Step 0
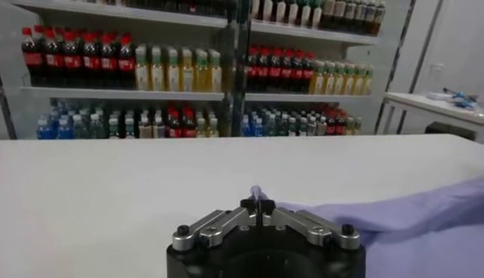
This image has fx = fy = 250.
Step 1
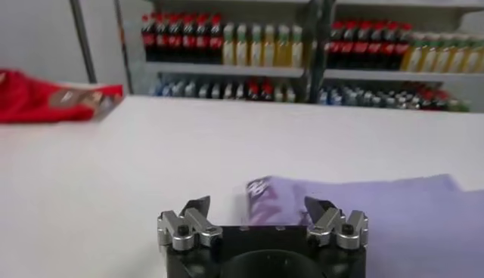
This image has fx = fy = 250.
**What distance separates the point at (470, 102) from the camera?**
About 1.44 meters.

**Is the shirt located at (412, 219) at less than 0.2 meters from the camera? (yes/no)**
No.

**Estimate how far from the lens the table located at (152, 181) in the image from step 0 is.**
About 0.38 meters.

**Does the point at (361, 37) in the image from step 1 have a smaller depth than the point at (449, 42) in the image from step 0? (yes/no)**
Yes.

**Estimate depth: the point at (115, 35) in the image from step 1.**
About 1.86 meters.

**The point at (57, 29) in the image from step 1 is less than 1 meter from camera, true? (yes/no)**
No.

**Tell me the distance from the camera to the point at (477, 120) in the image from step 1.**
About 0.57 meters.

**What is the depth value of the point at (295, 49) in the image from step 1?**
About 1.31 meters.

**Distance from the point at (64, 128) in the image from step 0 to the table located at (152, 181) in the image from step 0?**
About 1.04 meters.

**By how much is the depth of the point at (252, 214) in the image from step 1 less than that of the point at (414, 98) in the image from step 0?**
1.09 meters.

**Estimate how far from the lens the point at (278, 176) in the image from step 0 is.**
About 0.43 meters.

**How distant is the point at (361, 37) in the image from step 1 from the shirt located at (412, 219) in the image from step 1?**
About 1.25 meters.

